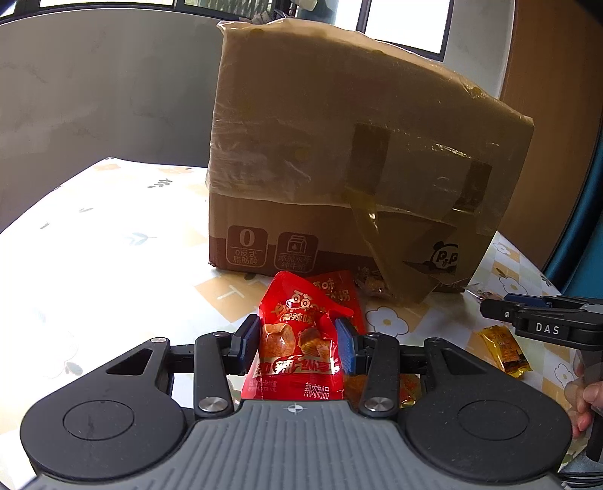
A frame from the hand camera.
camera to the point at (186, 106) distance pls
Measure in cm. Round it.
109cm

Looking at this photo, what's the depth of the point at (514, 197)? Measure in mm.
575mm

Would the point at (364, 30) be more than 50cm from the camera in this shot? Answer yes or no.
yes

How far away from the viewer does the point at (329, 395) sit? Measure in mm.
120mm

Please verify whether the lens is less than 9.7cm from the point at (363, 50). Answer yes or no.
no

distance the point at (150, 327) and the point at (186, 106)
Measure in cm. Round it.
123cm

